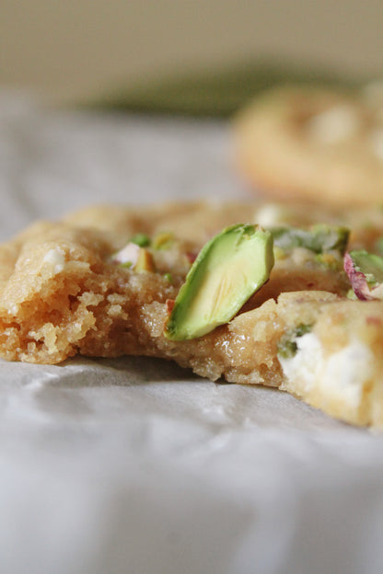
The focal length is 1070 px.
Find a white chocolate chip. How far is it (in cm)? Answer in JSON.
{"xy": [334, 124], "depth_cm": 20.6}
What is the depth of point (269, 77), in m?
0.254
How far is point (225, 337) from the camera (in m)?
0.124
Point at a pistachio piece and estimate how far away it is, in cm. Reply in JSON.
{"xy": [221, 281], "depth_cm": 12.4}
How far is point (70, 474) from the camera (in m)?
0.109
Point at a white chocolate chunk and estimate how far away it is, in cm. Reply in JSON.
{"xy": [329, 372], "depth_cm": 11.7}
